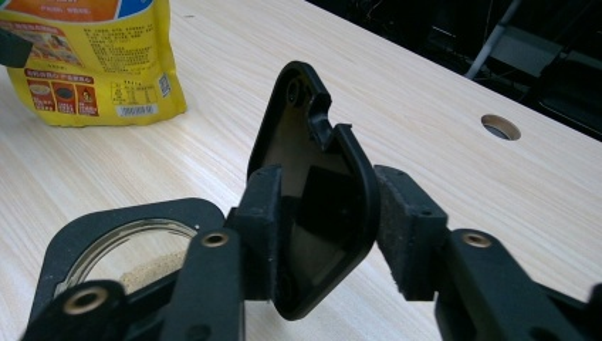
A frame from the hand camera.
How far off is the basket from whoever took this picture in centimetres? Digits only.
no basket in this image
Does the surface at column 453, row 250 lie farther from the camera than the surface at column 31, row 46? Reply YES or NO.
NO
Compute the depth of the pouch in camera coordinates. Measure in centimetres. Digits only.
24.1
